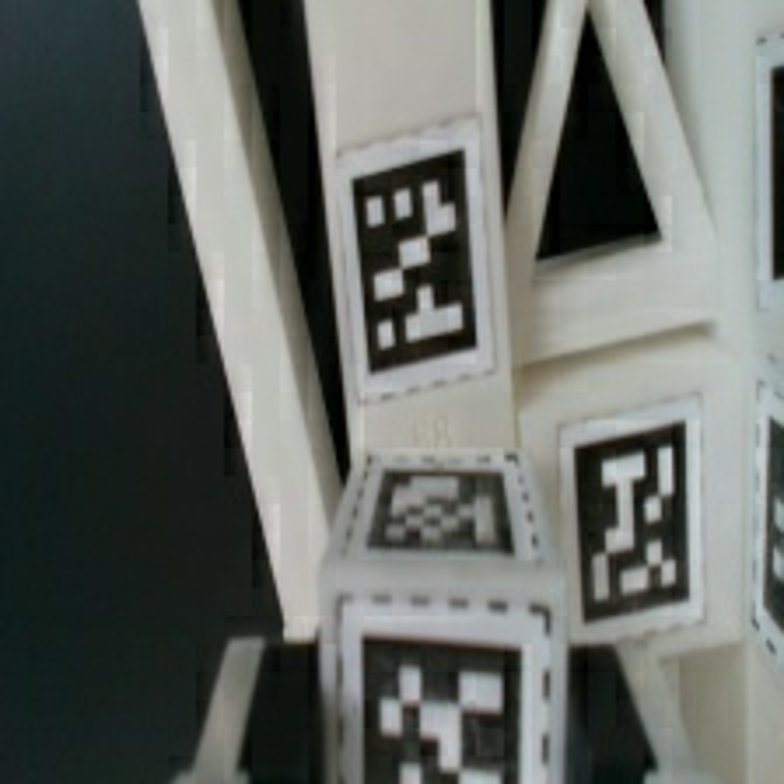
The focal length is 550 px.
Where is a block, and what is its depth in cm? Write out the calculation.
Location: (446, 624)
Edges: (323, 617), (561, 617)
Apparent size = 561 - 323 = 238 px
True size ≈ 2.9 cm
Distance = focal length × true size / apparent size = 550 × 2.9 / 238 = 6.7 cm
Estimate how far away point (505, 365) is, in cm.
10.1
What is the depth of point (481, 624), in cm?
6.7
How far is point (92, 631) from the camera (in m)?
0.203
